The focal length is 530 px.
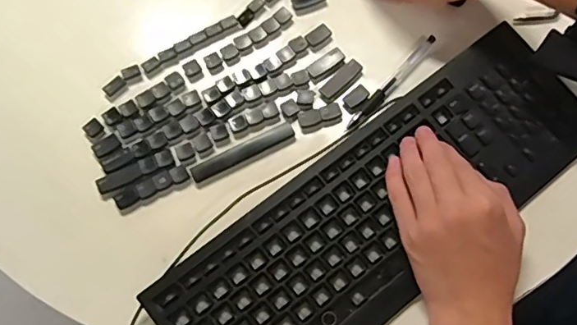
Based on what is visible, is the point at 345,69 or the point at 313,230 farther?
the point at 345,69

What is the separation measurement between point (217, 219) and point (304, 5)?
9.33 inches

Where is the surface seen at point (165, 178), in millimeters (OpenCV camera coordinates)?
(-109, 16, 491)

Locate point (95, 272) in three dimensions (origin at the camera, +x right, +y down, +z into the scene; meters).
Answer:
(-0.164, 0.096, 0.465)

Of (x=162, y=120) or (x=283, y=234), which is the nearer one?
(x=283, y=234)

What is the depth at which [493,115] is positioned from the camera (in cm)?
47.9

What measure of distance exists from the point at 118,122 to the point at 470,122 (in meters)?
0.326

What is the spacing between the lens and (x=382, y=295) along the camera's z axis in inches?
17.17

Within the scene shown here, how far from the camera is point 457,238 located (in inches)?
15.25

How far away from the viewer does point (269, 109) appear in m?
0.508

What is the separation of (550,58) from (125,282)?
1.351ft

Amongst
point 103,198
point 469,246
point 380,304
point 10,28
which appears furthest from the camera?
point 10,28

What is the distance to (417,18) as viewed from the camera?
54.3 centimetres

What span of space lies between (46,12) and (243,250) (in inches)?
13.80

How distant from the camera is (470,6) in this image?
0.538 m

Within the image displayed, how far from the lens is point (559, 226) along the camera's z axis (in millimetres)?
449

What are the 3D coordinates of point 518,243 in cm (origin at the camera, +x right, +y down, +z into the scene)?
(18.6, 6.5, 40.7)

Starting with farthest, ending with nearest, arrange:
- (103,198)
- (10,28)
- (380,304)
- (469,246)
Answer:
(10,28) → (103,198) → (380,304) → (469,246)

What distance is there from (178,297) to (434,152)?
243 mm

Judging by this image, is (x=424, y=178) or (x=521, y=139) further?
(x=521, y=139)

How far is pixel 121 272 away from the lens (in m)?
0.464

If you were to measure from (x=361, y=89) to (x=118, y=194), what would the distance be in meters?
0.242

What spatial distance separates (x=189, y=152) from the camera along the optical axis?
0.499 metres
